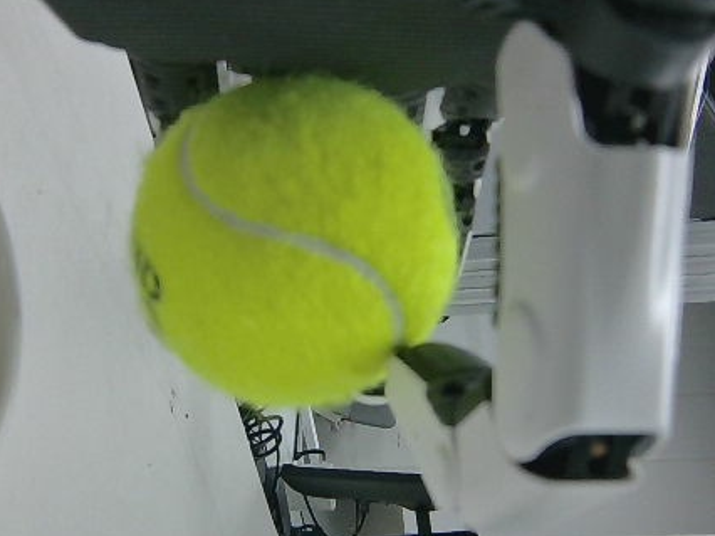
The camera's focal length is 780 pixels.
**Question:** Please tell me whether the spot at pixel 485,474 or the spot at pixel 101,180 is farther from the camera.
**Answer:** The spot at pixel 101,180

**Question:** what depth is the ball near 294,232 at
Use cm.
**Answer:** 10.3 centimetres

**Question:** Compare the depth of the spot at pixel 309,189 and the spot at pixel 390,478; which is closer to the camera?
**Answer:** The spot at pixel 309,189

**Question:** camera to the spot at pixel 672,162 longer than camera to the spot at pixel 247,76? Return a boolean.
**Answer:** False

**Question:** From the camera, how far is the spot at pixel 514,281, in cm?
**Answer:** 8.4 centimetres

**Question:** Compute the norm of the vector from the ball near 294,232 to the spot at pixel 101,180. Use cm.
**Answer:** 40.3 centimetres

